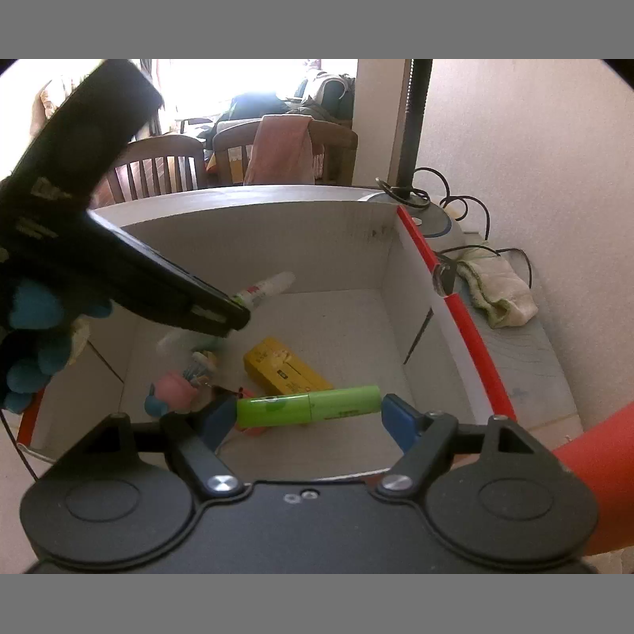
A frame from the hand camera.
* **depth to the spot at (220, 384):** 23.2 centimetres
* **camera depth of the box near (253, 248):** 25.8 centimetres
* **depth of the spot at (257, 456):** 20.4 centimetres
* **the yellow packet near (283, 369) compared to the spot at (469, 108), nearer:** the yellow packet near (283, 369)
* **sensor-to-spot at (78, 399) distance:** 16.2 centimetres
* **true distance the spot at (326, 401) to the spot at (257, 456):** 10.0 centimetres
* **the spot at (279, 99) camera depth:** 170.7 centimetres
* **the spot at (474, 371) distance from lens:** 14.4 centimetres
